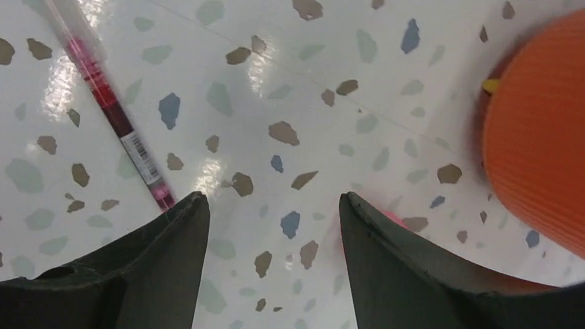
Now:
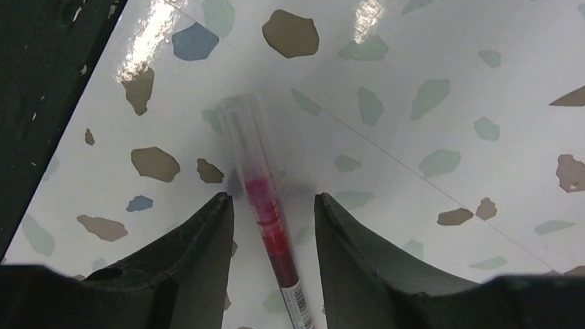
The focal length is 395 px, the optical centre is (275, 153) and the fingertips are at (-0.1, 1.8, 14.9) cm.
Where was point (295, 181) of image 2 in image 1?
[108, 42]
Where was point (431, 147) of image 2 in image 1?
[200, 0]
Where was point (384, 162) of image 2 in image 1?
[170, 18]
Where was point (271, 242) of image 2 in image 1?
[98, 94]
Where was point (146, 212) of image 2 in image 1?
out of view
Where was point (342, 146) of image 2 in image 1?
[135, 9]
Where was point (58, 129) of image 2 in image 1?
out of view
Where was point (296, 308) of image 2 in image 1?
[138, 156]
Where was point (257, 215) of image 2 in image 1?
[82, 72]
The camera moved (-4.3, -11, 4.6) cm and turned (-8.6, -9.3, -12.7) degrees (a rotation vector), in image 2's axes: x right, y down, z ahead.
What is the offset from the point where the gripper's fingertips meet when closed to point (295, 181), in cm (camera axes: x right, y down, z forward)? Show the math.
Same point in image 1: (108, 42)
Lens distortion: small
Corrected for the turn = (108, 42) rotated by (8.6, 9.3, 12.7) degrees = (206, -46)
Parallax in y = -46 - 181 = -227 px
Pixels from centre = -46 - 153 = -199 px
Depth = (focal length * move down - pixels from centre * move ahead) / parallax = (395 * (-11) - (-199) * 4.6) / (-227) = (-4345 - (-915.4)) / (-227) = -3429.6 / (-227) = 15.1 cm
Right of the camera = (x - centre x) * depth / focal length = (295 - 275) * 15.1 / 395 = 0.8 cm
Down from the camera = (y - centre y) * depth / focal length = (181 - 153) * 15.1 / 395 = 1.1 cm
From the fingertips = (right, down, depth) - fingertips = (0.8, 1.1, 15.1) - (-0.1, 1.8, 14.9) = (0.9, -0.7, 0.2) cm
Would closing now pinch that exact spot? maybe
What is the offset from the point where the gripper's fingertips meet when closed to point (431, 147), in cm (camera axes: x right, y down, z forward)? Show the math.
Same point in image 1: (200, 0)
Lens distortion: small
Corrected for the turn = (200, 0) rotated by (8.6, 9.3, 12.7) degrees = (306, -77)
Parallax in y = -77 - 147 = -224 px
Pixels from centre = -77 - 153 = -230 px
Depth = (focal length * move down - pixels from centre * move ahead) / parallax = (395 * (-11) - (-230) * 4.6) / (-224) = (-4345 - (-1058)) / (-224) = -3287 / (-224) = 14.7 cm
Right of the camera = (x - centre x) * depth / focal length = (431 - 275) * 14.7 / 395 = 5.8 cm
Down from the camera = (y - centre y) * depth / focal length = (147 - 153) * 14.7 / 395 = -0.2 cm
From the fingertips = (right, down, depth) - fingertips = (5.8, -0.2, 14.7) - (-0.1, 1.8, 14.9) = (5.9, -2.0, -0.2) cm
Would closing now pinch that exact spot? no
